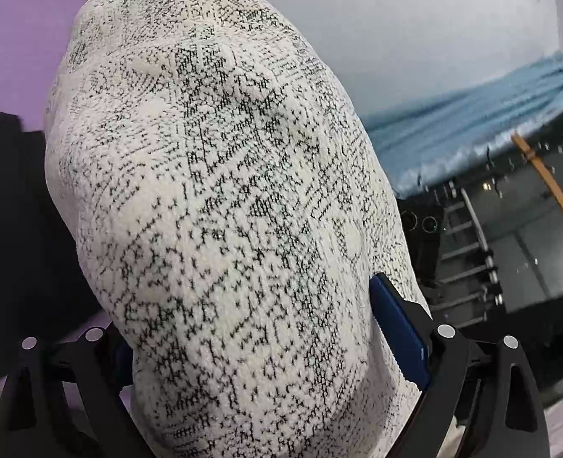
What distance is pixel (303, 20) from the camera at in cm? Digits only.
Answer:
100.8
What distance is pixel (445, 31) from the camera at in cm? Digits only.
Answer:
94.4
What distance is pixel (447, 142) from the camera at in cm? Digits only.
Answer:
121.7
What distance is pixel (381, 5) from the camera at in cm? Digits only.
Answer:
89.5
What distance is pixel (486, 217) from the camera at in cm? Digits only.
Answer:
115.7
What distance is pixel (384, 146) from the camera at in cm? Digits only.
Answer:
147.5
So how far away from us is pixel (442, 35) in this picture in cm? Digits only.
Answer:
97.4
